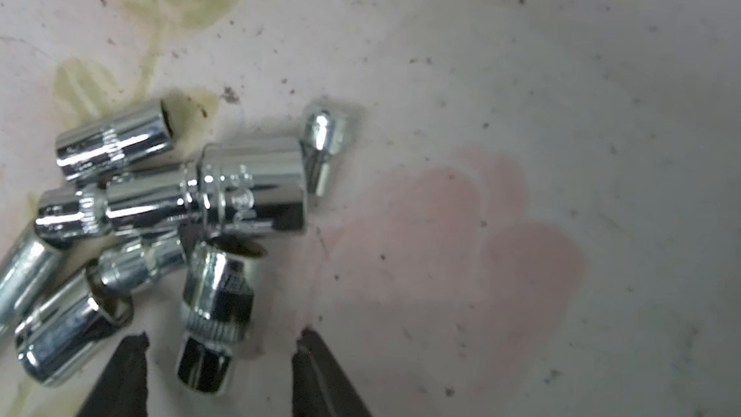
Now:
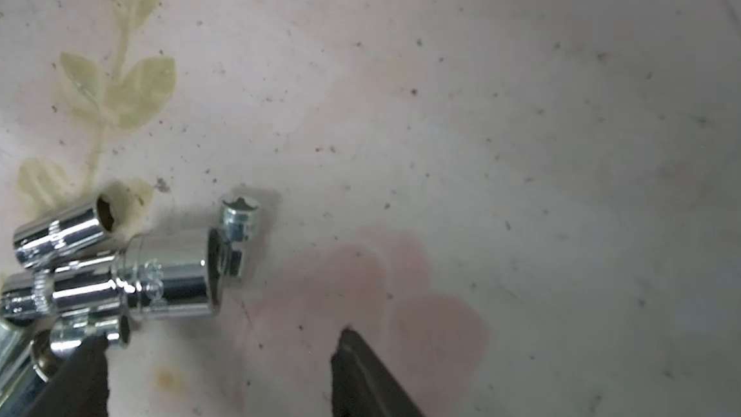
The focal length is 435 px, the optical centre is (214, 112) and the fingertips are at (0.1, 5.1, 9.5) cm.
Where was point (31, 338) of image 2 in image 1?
[75, 266]
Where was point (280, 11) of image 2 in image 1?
out of view
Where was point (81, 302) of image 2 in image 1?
[139, 222]
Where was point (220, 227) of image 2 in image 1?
[306, 140]
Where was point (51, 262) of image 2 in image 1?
[99, 176]
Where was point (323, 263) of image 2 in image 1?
[411, 186]
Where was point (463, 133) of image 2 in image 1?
[571, 48]
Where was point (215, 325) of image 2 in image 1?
[286, 253]
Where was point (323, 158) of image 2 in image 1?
[417, 70]
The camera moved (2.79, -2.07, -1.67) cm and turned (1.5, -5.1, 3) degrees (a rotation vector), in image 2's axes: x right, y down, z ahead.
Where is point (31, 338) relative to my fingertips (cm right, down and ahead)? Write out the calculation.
Match in image 1: (75, 266)
Lens distortion: small
Corrected for the turn = (75, 266) rotated by (-1.5, 5.1, -3) degrees = (124, 281)
Disparity in x = 124 − 31 = 93 px
Pixels from centre = 124 − 214 = -90 px
Depth = (focal length × move right − pixels from centre × move ahead) ÷ disparity = (435 × 2.79 − (-90) × (-1.67)) ÷ 93 = (1213.65 − 150.3) ÷ 93 = 1063.35 ÷ 93 = 11.4 cm
Right of the camera ≈ -4.8 cm
Down from the camera ≈ 5.5 cm
Offset = (right, down, depth) − fingertips = (-4.8, 5.5, 11.4) − (0.1, 5.1, 9.5) = (-4.9, 0.4, 1.9) cm
Between the fingers? maybe
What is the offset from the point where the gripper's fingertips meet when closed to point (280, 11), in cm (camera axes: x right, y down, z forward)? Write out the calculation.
Match in image 1: out of view, so can't triangulate
Depth by eye ≈ 11.9 cm
Right of the camera ≈ 1.8 cm
Down from the camera ≈ -2.6 cm
Offset = (right, down, depth) − fingertips = (1.8, -2.6, 11.9) − (0.1, 5.1, 9.5) = (1.7, -7.7, 2.4) cm
Between the fingers? no
